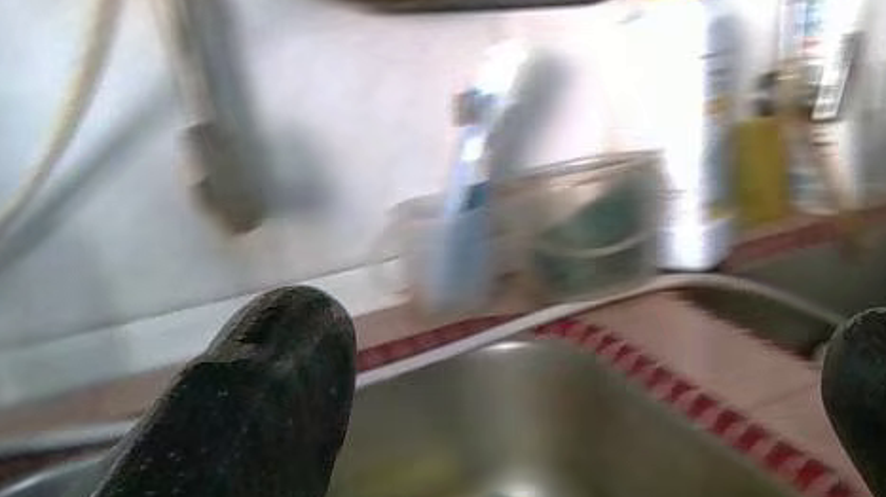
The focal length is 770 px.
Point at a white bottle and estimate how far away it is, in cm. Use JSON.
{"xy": [683, 40], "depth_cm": 54.3}
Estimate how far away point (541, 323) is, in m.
0.53
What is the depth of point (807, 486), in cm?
35.0
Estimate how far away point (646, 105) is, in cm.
57.1
